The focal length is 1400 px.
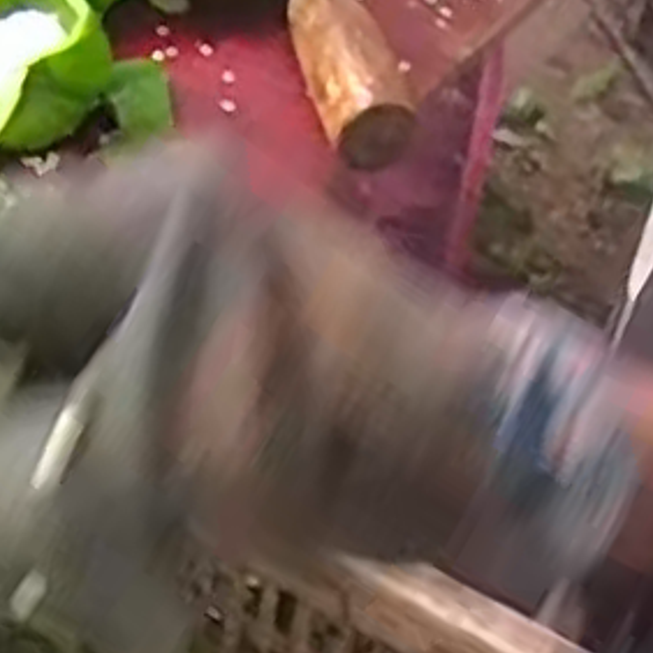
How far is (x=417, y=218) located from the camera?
0.603m

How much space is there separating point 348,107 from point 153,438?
0.281 meters

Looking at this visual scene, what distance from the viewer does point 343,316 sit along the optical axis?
23.3cm

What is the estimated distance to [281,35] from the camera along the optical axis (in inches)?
20.69

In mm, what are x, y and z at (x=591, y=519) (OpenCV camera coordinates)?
(45, 33, 243)

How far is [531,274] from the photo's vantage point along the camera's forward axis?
96.7 centimetres

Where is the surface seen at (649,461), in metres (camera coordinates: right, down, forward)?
(0.057, 0.024, 0.252)

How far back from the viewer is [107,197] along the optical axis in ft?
0.716

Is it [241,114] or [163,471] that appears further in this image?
[241,114]

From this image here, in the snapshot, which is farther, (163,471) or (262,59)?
(262,59)

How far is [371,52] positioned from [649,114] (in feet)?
1.972

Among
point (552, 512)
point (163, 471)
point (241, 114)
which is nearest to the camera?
point (163, 471)

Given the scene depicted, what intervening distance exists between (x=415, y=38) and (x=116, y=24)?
0.116 metres

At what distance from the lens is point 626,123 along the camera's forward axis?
3.447 feet

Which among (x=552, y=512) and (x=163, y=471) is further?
(x=552, y=512)

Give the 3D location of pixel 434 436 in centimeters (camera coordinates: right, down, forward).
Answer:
(1.8, 1.8, 23.2)

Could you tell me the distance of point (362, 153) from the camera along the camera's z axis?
0.481 m

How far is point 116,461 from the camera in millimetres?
209

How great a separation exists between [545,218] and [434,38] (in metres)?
0.453

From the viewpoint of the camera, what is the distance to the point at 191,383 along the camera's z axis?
0.702 feet

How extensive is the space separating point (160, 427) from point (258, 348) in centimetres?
2.0

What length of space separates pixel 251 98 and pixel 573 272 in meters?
0.506

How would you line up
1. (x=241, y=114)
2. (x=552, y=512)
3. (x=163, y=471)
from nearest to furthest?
(x=163, y=471), (x=552, y=512), (x=241, y=114)
